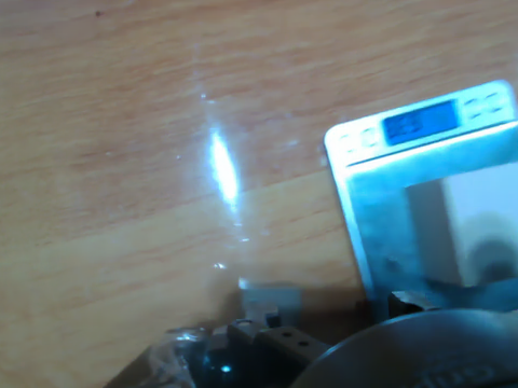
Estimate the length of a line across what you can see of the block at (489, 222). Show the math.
Real size ≈ 4.8 cm
Edges: (479, 171), (502, 279)
Apparent size = sqrt((502 - 479)^2 + (279 - 171)^2) = 110 px
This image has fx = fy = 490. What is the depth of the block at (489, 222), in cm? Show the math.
Distance = focal length * real size / apparent size = 490 * 4.8 / 110 = 21.4 cm
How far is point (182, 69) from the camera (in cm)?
28.1
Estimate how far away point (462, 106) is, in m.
0.272
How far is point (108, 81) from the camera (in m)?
0.280
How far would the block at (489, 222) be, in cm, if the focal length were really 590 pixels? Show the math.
Distance = focal length * real size / apparent size = 590 * 4.8 / 110 = 25.7 cm
